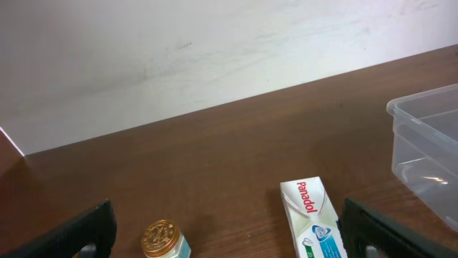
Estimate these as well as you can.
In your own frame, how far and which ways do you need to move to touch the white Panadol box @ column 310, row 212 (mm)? 89mm right / 119mm down / 116mm forward
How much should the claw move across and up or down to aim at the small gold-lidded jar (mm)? 64mm left / 131mm down
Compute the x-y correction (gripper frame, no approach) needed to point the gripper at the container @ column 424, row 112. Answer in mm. 235mm right / 31mm down
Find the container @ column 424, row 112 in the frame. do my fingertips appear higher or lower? Lower
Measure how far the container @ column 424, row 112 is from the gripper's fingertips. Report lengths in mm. ~303mm
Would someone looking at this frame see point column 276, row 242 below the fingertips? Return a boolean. True
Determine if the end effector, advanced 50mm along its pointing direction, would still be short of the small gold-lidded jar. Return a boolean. True
